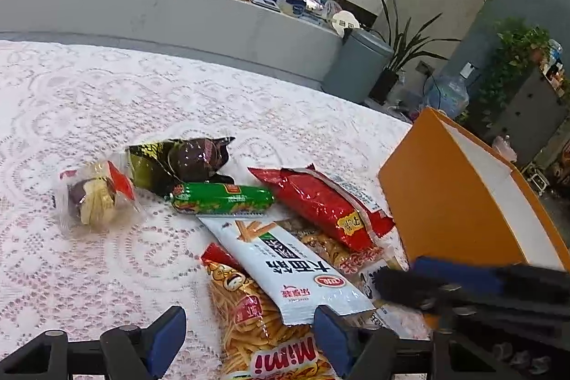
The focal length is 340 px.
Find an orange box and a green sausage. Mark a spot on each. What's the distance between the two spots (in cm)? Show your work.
Orange box: at (444, 192), depth: about 29.5 cm
Green sausage: at (223, 199), depth: about 26.7 cm
Offset in the image plane: about 21.3 cm
Depth offset = 29.5 - 26.7 = 2.8 cm
Distance = sqrt(offset in the image plane^2 + depth offset^2) = sqrt(21.3^2 + 2.8^2) = 21.5 cm
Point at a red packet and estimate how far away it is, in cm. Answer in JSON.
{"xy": [321, 205], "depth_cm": 27.3}
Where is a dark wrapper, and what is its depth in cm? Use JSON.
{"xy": [189, 155], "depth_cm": 27.1}
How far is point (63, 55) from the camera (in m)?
0.36
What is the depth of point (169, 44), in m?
1.42
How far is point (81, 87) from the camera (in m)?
0.33
